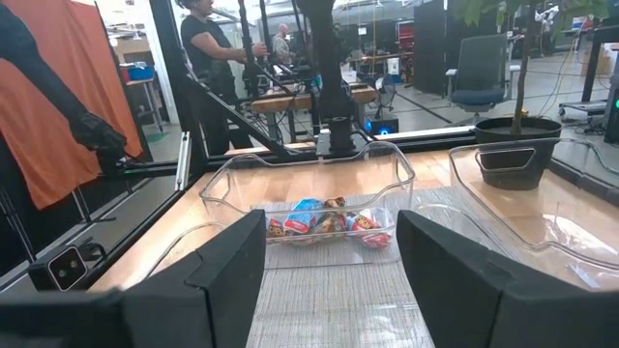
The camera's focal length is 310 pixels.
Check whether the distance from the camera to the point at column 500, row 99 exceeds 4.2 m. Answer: No.
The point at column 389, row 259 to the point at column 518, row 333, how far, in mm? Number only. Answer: 345
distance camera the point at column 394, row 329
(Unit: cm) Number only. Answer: 28.5
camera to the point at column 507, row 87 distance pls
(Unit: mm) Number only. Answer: 2649
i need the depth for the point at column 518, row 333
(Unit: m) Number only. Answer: 0.055
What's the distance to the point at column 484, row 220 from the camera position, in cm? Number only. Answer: 43.9
